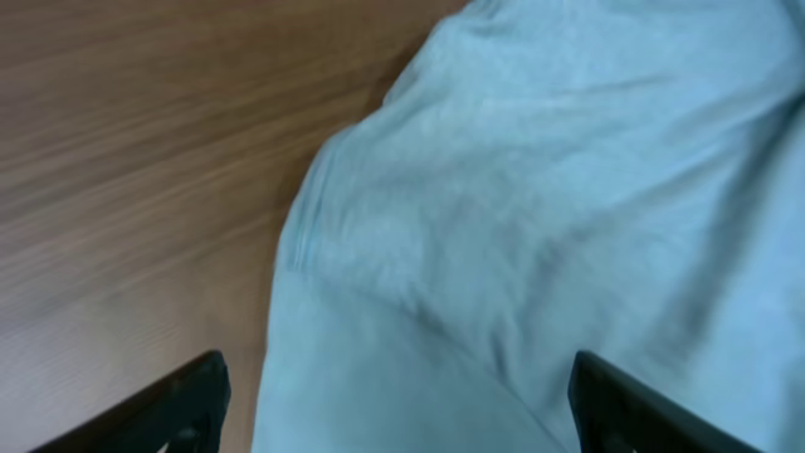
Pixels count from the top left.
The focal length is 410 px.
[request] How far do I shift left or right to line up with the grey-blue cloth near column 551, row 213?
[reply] Right 8.8 cm
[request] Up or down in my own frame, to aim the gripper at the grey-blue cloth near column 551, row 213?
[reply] Down
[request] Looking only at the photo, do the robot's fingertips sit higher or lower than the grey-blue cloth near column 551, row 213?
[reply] Lower
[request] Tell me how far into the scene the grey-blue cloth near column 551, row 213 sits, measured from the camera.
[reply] About 24.0 cm
